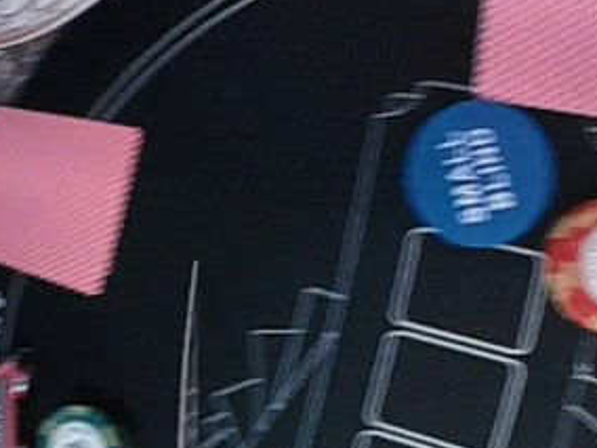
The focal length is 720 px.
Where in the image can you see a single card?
(188,446)

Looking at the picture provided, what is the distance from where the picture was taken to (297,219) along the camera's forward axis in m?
0.26

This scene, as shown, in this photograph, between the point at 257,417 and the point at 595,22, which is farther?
the point at 257,417

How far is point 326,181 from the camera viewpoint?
0.26m

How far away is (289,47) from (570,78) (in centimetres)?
10.4

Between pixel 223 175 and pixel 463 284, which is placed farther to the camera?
pixel 223 175

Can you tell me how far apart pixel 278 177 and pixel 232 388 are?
7.9 cm

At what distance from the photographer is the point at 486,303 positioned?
0.761 feet

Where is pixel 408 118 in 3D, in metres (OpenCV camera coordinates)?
(0.039, -0.036, 0.248)

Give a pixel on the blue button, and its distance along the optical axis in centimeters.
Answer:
[480,175], 23.3 centimeters

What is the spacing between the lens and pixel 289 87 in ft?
0.87

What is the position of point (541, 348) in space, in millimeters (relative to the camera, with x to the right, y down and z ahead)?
(80, 39, 224)

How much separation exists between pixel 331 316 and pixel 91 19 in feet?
0.56

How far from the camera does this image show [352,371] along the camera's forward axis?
24.6cm

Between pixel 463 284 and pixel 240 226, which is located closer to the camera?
pixel 463 284

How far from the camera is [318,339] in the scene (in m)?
0.25

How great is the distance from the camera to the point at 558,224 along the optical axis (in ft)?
0.74

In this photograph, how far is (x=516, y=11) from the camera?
237 mm

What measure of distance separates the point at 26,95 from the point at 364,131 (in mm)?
163
